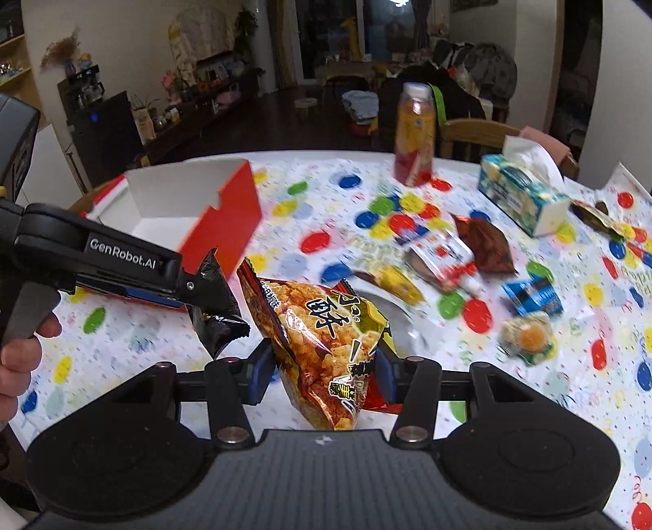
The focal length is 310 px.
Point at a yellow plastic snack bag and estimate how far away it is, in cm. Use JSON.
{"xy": [324, 334], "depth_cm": 12.8}
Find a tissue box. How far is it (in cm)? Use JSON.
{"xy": [535, 205], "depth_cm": 37.7}
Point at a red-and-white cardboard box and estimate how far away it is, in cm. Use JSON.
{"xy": [191, 208], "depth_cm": 50.7}
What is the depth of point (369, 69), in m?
3.054
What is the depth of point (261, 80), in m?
3.953
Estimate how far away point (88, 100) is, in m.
1.590
